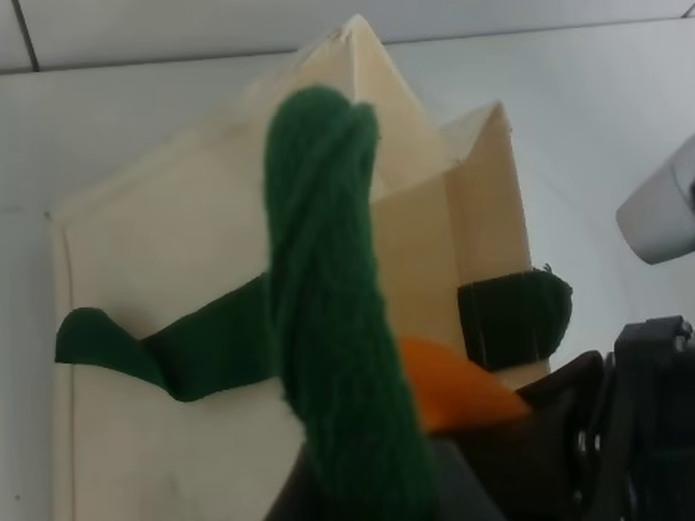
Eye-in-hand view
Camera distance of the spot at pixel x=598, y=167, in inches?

20.8 inches

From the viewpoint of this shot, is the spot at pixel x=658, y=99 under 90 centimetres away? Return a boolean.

true

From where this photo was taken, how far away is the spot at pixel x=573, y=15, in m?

0.535 metres

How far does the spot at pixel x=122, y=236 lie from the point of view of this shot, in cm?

45.4 centimetres

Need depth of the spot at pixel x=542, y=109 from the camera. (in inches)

20.9 inches

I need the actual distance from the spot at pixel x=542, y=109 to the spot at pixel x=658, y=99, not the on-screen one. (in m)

0.076 metres

